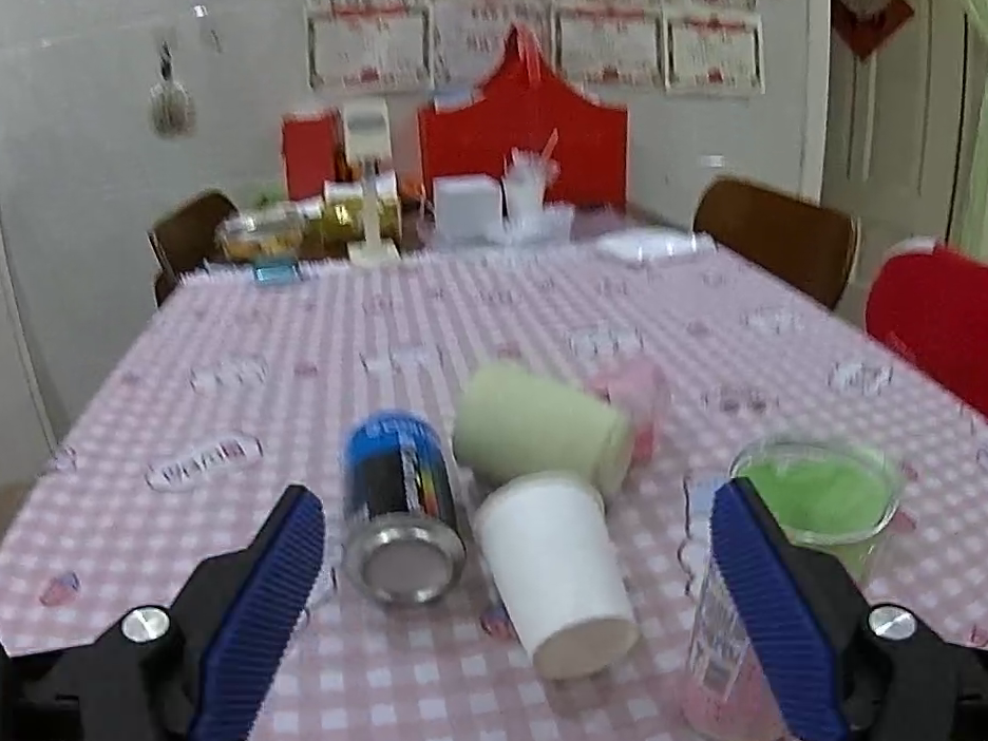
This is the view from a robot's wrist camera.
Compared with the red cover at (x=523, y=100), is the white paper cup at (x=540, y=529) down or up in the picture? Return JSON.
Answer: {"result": "down"}
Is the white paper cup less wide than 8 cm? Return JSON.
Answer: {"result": true}
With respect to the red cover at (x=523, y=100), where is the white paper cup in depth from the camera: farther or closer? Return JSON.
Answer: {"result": "closer"}
